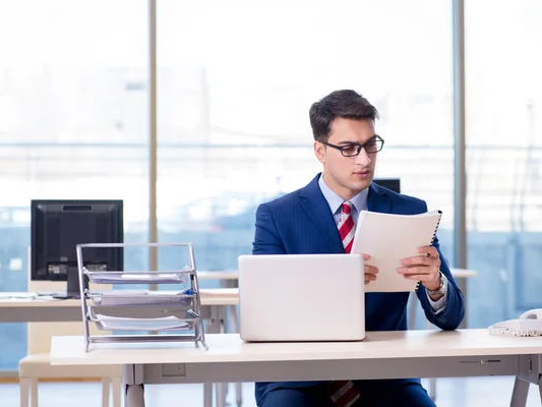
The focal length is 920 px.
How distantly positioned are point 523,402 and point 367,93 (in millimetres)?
3881

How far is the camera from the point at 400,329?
106 inches

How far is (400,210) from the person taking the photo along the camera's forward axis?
2687 millimetres

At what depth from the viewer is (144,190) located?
237 inches

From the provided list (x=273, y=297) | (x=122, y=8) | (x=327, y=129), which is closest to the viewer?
(x=273, y=297)

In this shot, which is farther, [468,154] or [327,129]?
[468,154]

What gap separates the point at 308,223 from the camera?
8.70 feet

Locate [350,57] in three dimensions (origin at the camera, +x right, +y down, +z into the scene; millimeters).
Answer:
(529, -974, 6166)

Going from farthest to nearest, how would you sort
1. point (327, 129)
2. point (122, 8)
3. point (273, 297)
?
point (122, 8) > point (327, 129) > point (273, 297)

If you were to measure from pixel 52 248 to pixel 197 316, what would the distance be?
76.8 inches

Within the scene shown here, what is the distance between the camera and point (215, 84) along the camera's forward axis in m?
6.05

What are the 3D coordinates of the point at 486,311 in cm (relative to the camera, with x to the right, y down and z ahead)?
(146, 73, 625)

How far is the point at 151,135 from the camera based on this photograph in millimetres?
5982

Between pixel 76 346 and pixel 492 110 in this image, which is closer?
pixel 76 346

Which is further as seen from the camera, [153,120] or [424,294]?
[153,120]

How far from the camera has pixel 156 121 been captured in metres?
6.00

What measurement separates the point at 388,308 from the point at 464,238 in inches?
146

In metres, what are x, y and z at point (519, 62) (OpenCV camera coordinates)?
(1.68, -0.95, 6.25)

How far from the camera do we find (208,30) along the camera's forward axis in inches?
237

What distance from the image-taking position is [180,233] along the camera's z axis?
604 centimetres

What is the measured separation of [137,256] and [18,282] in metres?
0.77

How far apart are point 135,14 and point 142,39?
16cm

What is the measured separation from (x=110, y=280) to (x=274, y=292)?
409 millimetres
